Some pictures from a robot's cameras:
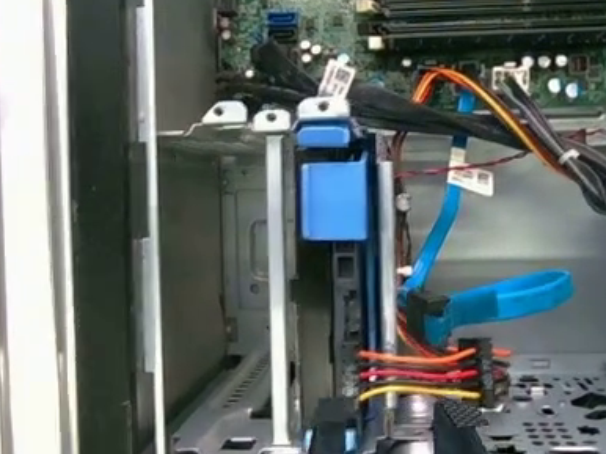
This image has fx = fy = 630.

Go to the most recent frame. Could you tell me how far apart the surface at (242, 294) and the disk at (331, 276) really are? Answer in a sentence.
As the crow flies, the surface at (242, 294) to the disk at (331, 276) is 0.17 m.

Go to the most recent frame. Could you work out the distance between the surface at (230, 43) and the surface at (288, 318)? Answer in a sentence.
The direct distance between the surface at (230, 43) and the surface at (288, 318) works out to 0.19 m.

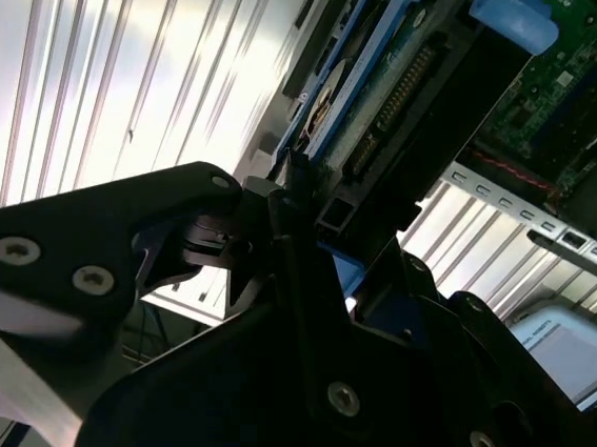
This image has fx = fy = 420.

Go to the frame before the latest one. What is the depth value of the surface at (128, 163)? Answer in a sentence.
The camera is separated from the surface at (128, 163) by 0.21 m.

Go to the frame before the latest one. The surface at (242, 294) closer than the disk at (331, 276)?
No

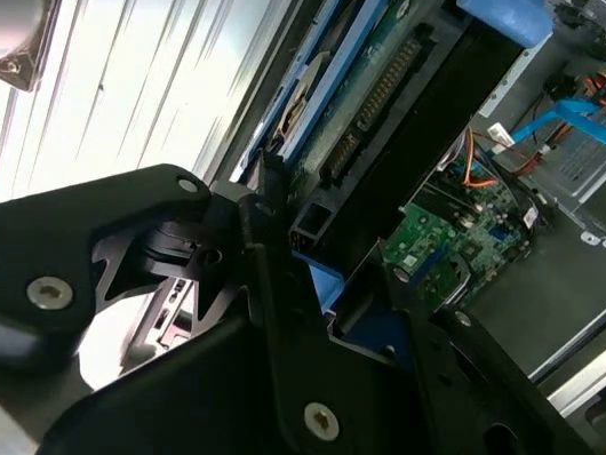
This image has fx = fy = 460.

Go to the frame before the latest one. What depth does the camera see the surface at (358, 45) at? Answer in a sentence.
The surface at (358, 45) sits 0.17 m from the camera.

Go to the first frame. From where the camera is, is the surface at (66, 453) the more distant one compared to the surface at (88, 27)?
Yes

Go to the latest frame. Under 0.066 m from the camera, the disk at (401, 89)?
No

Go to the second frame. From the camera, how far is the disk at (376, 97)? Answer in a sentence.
The estimated depth of the disk at (376, 97) from the camera is 0.12 m.

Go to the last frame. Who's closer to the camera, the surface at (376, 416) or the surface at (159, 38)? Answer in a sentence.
In the depth comparison of the surface at (376, 416) and the surface at (159, 38), the closer one is the surface at (376, 416).

